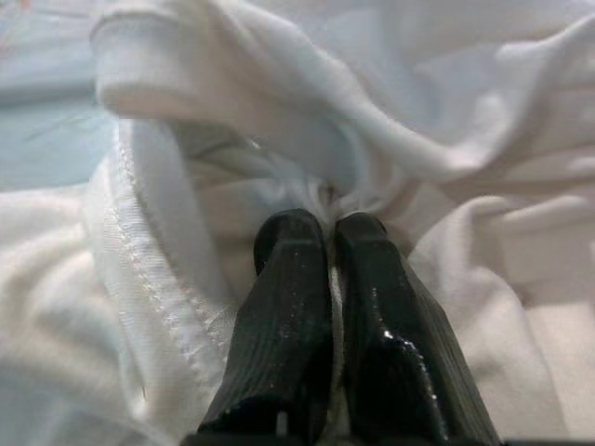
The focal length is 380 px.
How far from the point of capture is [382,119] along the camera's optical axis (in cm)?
7.9

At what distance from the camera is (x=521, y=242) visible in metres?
0.10

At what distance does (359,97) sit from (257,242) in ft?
0.13

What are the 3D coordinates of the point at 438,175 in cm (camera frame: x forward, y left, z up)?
(8.5, -3.2, 1.0)

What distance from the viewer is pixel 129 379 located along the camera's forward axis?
0.244 ft

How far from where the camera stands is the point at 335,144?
0.297 ft

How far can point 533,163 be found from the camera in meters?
0.09

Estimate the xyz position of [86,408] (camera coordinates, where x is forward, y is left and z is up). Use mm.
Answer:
(76, 42, -38)

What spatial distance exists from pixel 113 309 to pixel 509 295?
0.270 ft

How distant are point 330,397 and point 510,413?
0.03 m

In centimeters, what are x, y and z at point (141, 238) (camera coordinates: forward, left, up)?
(7.4, 3.0, -0.4)

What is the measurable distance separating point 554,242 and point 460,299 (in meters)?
0.03

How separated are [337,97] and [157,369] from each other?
61mm

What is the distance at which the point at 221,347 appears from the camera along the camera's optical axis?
0.07 m

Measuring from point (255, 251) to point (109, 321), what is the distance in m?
0.03

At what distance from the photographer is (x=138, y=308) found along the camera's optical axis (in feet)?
0.23

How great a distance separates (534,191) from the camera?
0.09 meters

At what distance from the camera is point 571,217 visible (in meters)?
0.09
